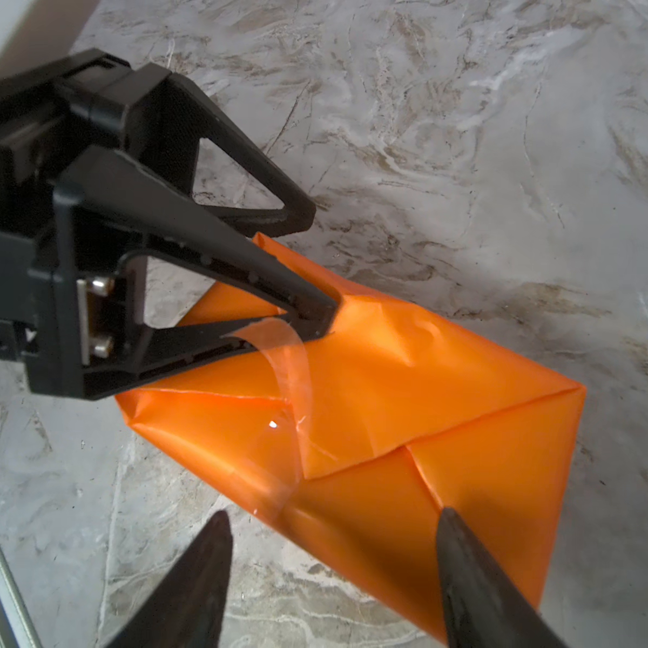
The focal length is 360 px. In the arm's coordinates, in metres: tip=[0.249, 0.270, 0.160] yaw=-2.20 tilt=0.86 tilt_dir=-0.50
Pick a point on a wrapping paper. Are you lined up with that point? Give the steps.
Wrapping paper: at (440, 383)
Going straight down, the gripper lands at: (340, 525)
Offset right in the image ≈ 0.032 m
Offset up in the image ≈ 0.038 m
Image right, in the arm's axes = (cos(yaw), sin(yaw)) = (cos(-2.20), sin(-2.20)) = (-0.589, -0.808)
Image up, in the arm's axes = (-sin(yaw), cos(yaw)) = (0.808, -0.589)
Move = offset right * image right + offset up * image up = 0.032 * (-0.589, -0.808) + 0.038 * (0.808, -0.589) = (0.012, -0.048) m
Target = tip + move = (0.249, 0.270) + (0.012, -0.048) = (0.261, 0.222) m
Length of the move = sqrt(0.012^2 + (-0.048)^2) = 0.049 m
Lined up (within 0.02 m)? 0.049 >= 0.02, so no
